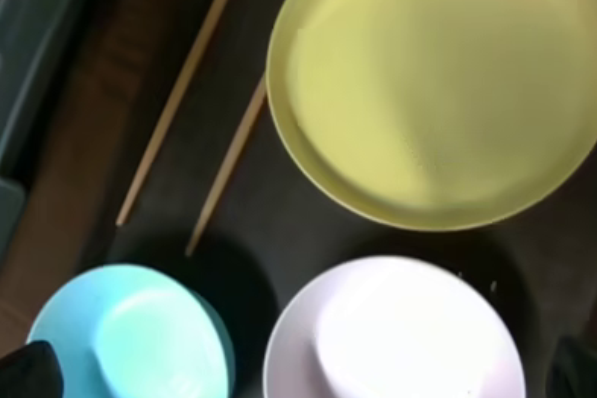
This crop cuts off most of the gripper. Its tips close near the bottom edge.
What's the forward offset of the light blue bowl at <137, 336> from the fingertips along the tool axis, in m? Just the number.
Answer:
0.17
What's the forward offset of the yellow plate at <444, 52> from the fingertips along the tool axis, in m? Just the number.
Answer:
0.22
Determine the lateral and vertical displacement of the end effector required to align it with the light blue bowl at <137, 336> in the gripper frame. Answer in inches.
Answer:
left by 4, down by 5
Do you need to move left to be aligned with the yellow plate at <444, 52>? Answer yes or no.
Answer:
No
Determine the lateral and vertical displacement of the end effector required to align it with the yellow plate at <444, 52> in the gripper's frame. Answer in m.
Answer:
right by 0.09, up by 0.03
